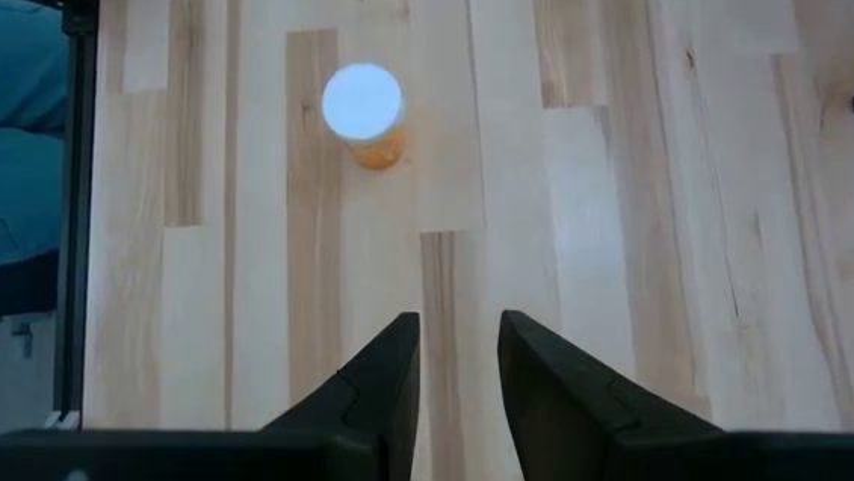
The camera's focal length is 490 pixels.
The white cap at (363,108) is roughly 4.5cm across.
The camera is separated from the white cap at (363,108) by 27.2cm.
